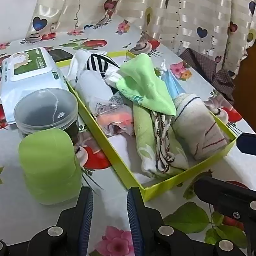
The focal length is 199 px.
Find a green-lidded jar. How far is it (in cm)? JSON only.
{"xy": [48, 165], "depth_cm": 14.9}
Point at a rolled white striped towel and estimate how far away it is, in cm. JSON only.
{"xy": [200, 126], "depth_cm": 20.3}
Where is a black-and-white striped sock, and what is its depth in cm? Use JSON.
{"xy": [99, 61], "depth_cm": 28.4}
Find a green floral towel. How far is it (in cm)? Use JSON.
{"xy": [148, 139], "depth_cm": 20.3}
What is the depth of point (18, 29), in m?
0.514
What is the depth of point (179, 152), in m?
0.201
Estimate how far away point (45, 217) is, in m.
0.179
